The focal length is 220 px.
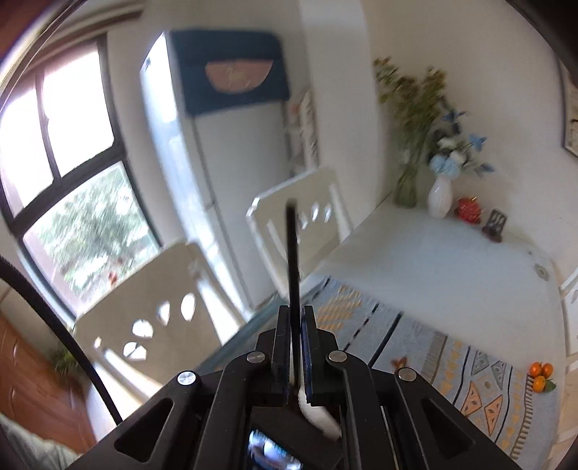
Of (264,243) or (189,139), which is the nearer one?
(264,243)

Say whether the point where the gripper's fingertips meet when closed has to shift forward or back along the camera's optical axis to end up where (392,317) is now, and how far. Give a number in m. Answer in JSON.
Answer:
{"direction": "forward", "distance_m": 0.271}

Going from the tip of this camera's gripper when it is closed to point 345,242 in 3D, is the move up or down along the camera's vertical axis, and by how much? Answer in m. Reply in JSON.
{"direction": "up", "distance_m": 0.078}

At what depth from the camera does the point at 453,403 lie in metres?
0.227

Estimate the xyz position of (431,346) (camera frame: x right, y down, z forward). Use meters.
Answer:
(0.265, 0.169, 0.332)

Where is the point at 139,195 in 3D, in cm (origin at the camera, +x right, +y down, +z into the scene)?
(-100.6, -40.7, 120.3)

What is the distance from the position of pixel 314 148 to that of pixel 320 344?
0.823 metres

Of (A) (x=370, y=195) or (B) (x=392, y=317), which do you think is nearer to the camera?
(B) (x=392, y=317)

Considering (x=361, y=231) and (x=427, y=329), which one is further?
(x=361, y=231)

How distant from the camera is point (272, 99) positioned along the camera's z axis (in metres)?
0.846

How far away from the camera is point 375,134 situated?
23.41 inches

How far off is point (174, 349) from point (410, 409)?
520mm

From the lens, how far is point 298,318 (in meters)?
0.111

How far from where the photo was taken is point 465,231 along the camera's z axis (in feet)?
1.918

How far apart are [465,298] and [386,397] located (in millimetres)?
505

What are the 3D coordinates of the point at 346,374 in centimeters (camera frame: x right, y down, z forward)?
(1.9, 4.0, 6.7)

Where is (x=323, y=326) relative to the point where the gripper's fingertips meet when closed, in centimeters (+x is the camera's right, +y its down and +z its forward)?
(6.1, 9.6, 27.4)

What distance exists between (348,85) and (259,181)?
24.33 inches

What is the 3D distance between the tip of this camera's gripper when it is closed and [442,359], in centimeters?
36.1

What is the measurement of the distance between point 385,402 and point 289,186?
565 mm

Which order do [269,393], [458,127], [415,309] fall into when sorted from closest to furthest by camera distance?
[269,393] < [415,309] < [458,127]

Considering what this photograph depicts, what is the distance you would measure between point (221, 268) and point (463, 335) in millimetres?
1087

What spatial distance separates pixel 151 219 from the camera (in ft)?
4.383

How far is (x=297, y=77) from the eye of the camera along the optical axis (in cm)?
79.9

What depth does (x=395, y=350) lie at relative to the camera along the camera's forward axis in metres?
0.340

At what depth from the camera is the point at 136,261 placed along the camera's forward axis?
4.618ft

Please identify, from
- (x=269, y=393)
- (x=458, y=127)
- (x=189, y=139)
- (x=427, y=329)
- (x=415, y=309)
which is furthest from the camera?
(x=189, y=139)
